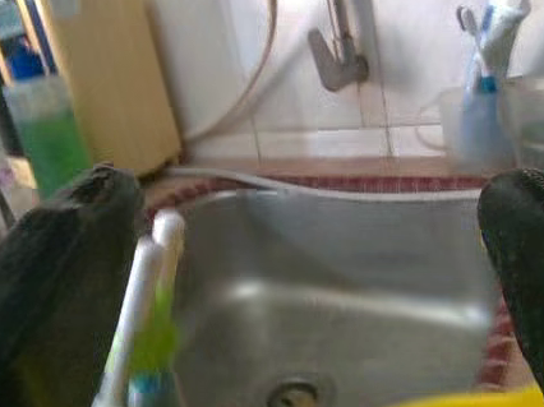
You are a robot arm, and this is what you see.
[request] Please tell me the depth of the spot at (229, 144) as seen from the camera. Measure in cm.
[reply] That's 73.8 centimetres.
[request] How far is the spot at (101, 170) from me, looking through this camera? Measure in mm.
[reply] Roughly 92 millimetres from the viewpoint.
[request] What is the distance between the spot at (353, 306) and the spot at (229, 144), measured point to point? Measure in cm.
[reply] They're about 29.3 centimetres apart.
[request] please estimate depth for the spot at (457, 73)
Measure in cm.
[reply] It's roughly 53.1 centimetres from the lens.
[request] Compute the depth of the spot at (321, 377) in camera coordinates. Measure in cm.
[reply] Somewhere near 53.0 centimetres.
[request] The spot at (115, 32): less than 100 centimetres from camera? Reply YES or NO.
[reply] YES
